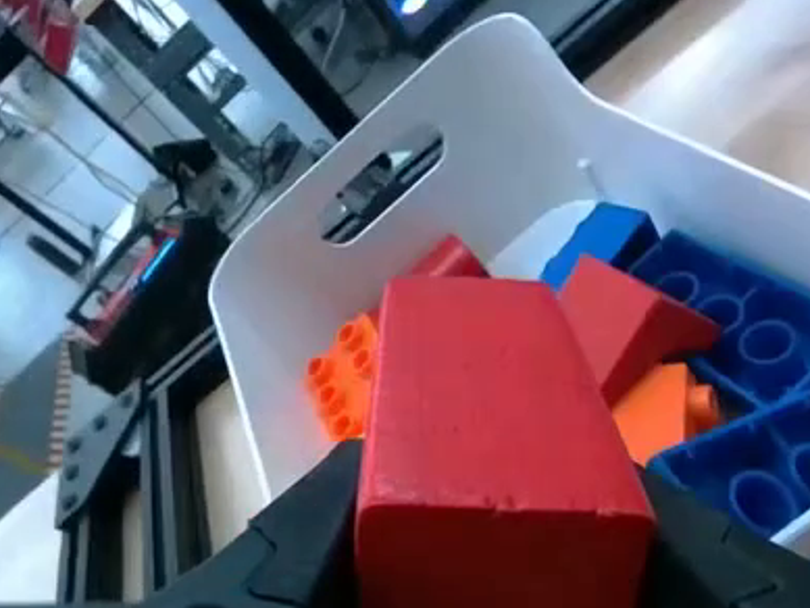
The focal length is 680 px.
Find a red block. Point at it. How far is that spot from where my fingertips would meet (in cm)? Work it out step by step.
Where the fingertips would meet: at (464, 473), depth ≈ 11.0 cm
Red block: at (504, 523), depth ≈ 7.1 cm
Forward = object depth − fingertip depth = 7.1 − 11.0 = -3.9 cm
Right of the fingertips ≈ 0.1 cm
Down from the fingertips ≈ -0.2 cm
Distance = √(forward² + right² + down²) = √((-3.9)² + 0.1² + (-0.2)²) = 3.9 cm
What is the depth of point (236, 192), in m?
2.833
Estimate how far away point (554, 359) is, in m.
0.098
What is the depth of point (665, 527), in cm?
7.3
